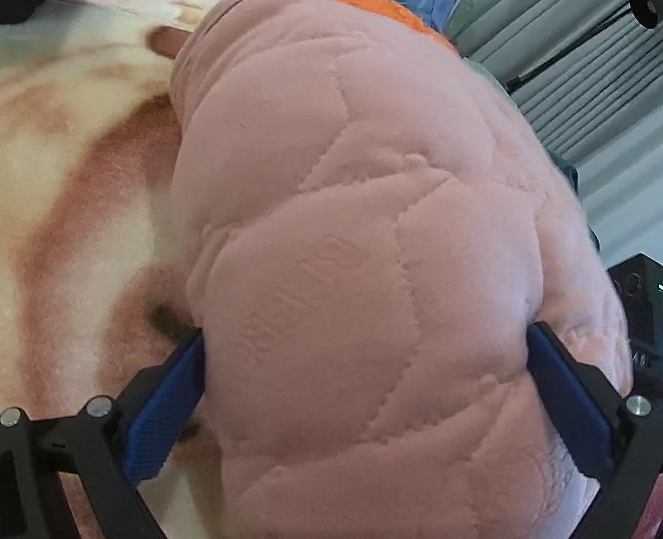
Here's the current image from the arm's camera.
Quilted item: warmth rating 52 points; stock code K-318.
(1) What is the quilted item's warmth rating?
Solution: 52 points
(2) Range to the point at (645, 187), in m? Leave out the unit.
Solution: 0.872
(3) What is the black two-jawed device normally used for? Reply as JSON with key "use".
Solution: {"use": "gripping and picking up objects"}
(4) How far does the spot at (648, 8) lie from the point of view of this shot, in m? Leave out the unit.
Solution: 0.594
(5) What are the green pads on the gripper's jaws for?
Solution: The pads on the gripper's jaws are blue, not green, and they help it grip things.
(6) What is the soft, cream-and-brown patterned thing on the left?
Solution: A plush blanket
